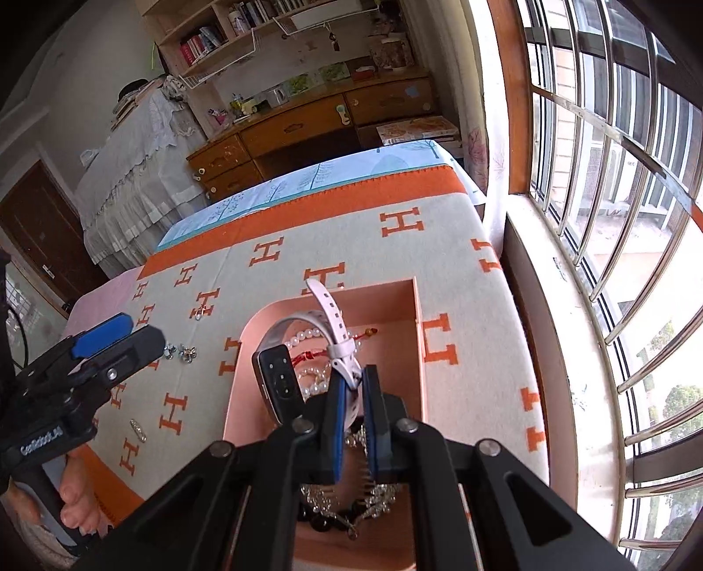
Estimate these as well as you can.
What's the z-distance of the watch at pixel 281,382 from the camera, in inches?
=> Maybe 5 in.
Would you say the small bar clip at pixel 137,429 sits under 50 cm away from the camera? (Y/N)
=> Y
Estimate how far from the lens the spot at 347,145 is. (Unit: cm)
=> About 107 cm.
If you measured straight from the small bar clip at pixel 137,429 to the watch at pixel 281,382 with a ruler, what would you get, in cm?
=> Somewhere around 29 cm.
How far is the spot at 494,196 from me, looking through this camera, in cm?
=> The depth is 62 cm.
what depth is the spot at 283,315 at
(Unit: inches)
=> Roughly 8 in from the viewpoint.
